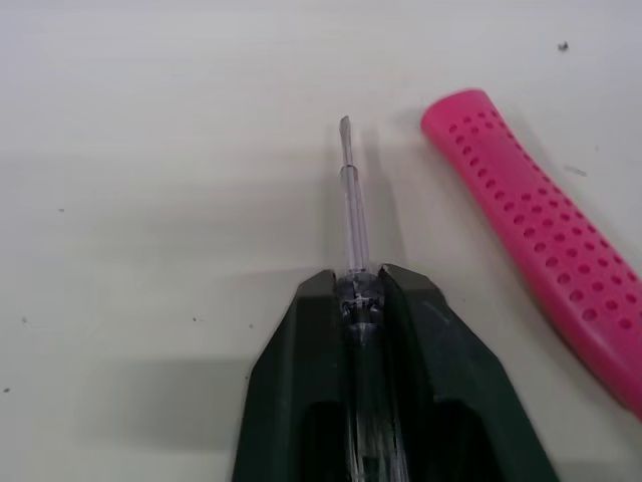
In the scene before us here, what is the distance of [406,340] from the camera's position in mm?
69

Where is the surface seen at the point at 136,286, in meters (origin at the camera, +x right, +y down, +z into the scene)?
(-0.049, 0.011, 0.105)

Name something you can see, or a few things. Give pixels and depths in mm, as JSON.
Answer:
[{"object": "tester", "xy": [349, 200], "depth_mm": 116}]

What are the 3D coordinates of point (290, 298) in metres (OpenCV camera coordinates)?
(-0.008, 0.014, 0.100)

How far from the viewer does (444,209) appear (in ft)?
0.375

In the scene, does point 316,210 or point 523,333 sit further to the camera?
point 316,210

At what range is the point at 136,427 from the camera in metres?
0.085

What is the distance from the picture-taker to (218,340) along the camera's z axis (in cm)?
9.5

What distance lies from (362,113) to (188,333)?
0.093 meters

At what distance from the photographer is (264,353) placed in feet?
0.231

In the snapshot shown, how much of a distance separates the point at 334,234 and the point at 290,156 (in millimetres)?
34

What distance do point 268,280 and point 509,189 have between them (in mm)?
71

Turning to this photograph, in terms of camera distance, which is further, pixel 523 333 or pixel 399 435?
pixel 523 333

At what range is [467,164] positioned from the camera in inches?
4.64

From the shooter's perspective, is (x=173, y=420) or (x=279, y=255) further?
(x=279, y=255)

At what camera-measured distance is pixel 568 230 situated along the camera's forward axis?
99 mm

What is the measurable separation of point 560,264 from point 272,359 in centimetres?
7.4

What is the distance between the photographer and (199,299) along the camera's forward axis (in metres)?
0.102
